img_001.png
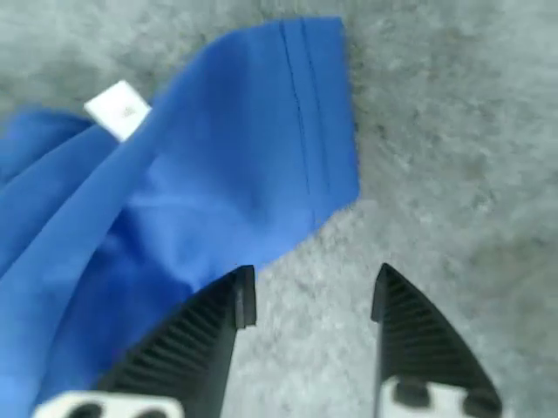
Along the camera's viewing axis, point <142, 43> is 0.137 m out.
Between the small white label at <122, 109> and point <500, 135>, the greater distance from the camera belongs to point <500, 135>.
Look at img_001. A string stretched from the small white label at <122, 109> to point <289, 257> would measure 0.082 m.
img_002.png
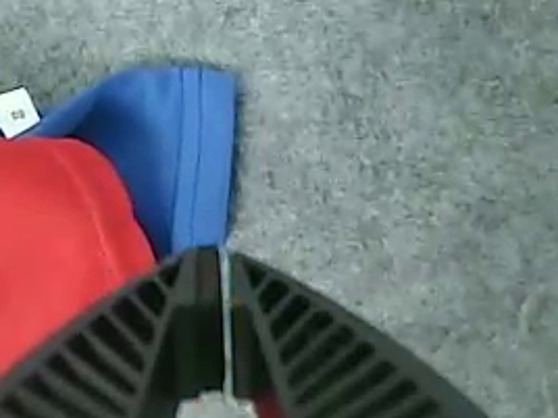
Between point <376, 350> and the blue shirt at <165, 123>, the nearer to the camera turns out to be point <376, 350>.
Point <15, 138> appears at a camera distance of 0.272 m.
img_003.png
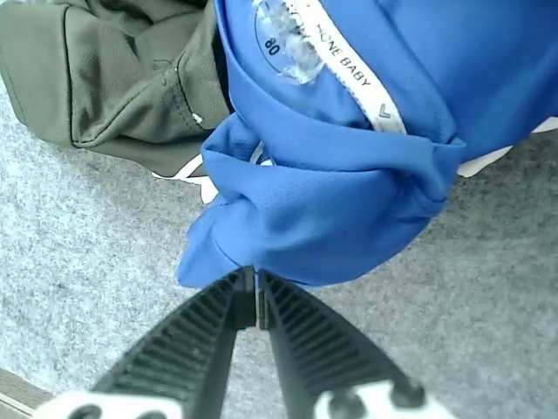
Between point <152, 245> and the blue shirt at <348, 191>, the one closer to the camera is the blue shirt at <348, 191>.
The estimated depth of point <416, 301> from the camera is 0.210 m.
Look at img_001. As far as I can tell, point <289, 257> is 0.160 m from the camera.
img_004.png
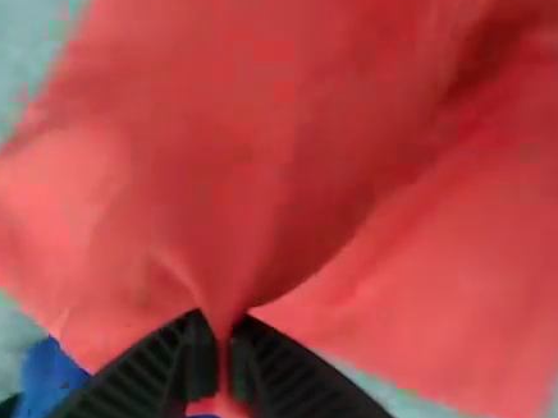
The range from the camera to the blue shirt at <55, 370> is 0.219 m.
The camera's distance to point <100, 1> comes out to 0.221 m.
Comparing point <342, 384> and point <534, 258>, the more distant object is point <534, 258>.
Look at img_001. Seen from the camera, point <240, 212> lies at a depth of 0.140 m.
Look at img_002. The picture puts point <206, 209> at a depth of 0.304 m.
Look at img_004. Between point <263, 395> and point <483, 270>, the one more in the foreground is point <263, 395>.
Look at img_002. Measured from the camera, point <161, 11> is 0.331 m away.
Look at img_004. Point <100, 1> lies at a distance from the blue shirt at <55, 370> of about 0.143 m.
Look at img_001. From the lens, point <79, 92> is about 0.143 m away.
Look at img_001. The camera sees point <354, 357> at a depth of 0.176 m.
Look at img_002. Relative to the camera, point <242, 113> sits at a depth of 0.325 m.
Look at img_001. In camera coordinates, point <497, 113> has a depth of 0.141 m.
